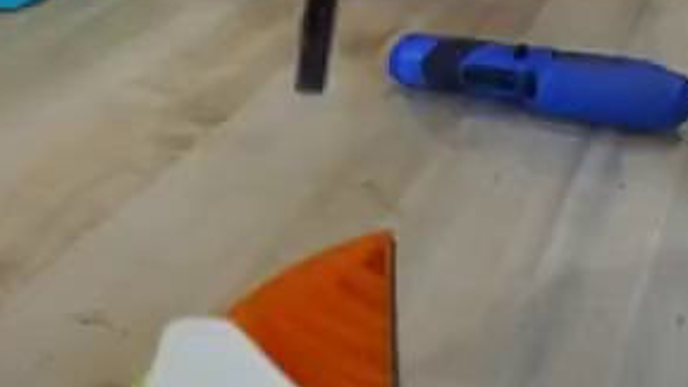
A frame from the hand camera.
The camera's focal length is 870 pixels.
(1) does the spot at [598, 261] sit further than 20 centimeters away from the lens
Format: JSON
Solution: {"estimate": true}
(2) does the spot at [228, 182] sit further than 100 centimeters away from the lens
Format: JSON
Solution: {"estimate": false}
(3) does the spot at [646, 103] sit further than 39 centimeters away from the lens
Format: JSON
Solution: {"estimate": true}
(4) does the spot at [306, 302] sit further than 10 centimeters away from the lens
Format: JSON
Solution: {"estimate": true}
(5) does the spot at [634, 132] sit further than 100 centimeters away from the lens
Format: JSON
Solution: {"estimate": false}
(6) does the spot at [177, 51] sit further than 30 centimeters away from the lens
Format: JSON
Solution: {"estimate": true}
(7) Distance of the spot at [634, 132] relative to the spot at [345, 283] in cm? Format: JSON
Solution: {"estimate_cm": 47.6}
